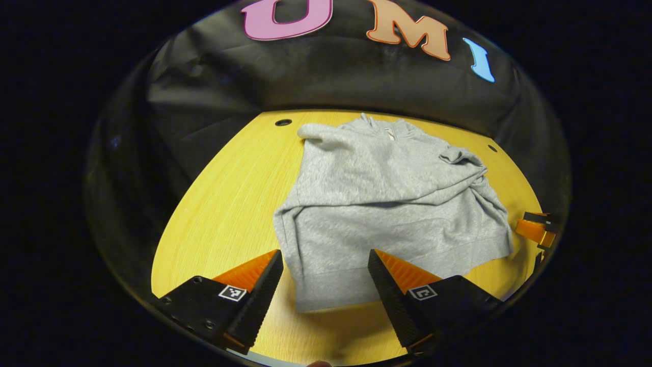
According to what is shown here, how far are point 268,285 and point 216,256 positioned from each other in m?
0.141

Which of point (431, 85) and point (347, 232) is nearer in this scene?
point (347, 232)

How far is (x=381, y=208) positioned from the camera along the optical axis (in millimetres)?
215

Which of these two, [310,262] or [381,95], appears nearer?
[310,262]

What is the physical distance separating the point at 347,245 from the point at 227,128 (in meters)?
0.607

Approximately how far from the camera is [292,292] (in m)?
0.145

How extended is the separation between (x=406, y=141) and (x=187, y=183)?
2.809ft

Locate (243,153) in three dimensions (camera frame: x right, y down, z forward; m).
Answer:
(-0.195, -0.087, 0.343)

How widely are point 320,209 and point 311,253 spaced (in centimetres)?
6.9

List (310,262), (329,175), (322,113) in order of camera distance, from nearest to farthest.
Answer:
(310,262) → (329,175) → (322,113)

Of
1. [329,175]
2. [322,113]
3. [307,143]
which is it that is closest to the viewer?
[329,175]

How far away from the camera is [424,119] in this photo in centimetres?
48.8

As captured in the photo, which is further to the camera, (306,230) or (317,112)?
(317,112)

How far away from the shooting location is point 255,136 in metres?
0.402

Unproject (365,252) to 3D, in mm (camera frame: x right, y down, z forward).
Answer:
(46, 86, 169)

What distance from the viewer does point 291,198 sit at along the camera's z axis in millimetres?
227

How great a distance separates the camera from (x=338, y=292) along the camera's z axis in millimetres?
138

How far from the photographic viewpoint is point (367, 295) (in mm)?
132

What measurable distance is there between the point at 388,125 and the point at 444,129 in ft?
0.856

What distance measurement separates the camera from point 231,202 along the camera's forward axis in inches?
9.50

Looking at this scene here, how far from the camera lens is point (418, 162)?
0.899ft

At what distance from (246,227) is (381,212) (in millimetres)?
193

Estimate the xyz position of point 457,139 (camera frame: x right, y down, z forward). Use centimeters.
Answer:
(44.8, -18.0, 39.8)
